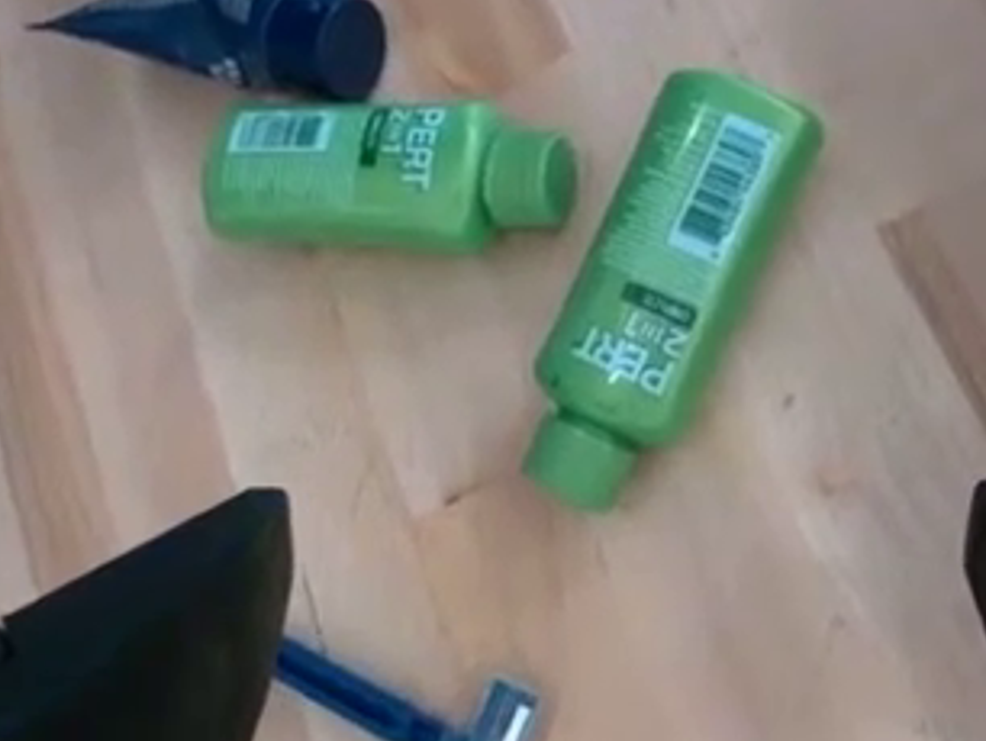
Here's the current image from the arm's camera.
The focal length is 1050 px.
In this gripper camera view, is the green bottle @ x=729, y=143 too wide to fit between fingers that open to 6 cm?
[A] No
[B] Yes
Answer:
A
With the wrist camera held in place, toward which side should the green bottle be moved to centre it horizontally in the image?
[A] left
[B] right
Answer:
A
